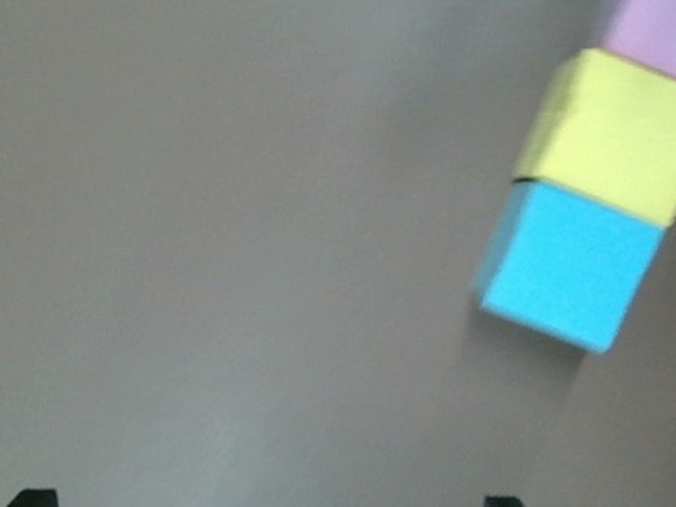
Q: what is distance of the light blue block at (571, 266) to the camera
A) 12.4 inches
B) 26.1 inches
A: A
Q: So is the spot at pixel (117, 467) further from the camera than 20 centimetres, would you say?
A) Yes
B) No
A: A
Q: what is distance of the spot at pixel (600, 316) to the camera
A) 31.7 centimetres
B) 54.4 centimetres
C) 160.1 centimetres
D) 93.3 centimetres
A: A
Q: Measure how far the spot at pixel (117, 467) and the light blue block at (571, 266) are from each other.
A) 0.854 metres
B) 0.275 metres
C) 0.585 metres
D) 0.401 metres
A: B
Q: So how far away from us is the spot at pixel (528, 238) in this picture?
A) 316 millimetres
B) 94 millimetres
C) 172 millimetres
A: A
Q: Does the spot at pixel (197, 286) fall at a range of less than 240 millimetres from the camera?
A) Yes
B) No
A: B
